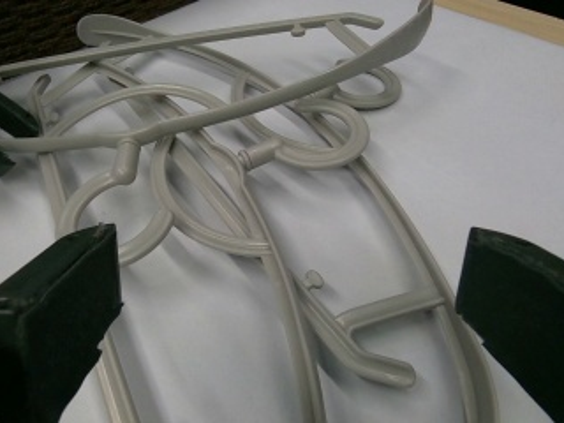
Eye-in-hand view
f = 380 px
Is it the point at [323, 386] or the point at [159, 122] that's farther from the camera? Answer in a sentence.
Between the point at [323, 386] and the point at [159, 122], the more distant from the lens is the point at [159, 122].
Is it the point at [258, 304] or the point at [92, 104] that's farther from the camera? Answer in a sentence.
Between the point at [258, 304] and the point at [92, 104], the more distant from the lens is the point at [92, 104].
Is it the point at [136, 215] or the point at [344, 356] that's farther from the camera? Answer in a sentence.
Between the point at [136, 215] and the point at [344, 356], the more distant from the lens is the point at [136, 215].
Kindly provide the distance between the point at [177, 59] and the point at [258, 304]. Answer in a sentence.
As the crow flies, the point at [177, 59] to the point at [258, 304] is 245 mm.
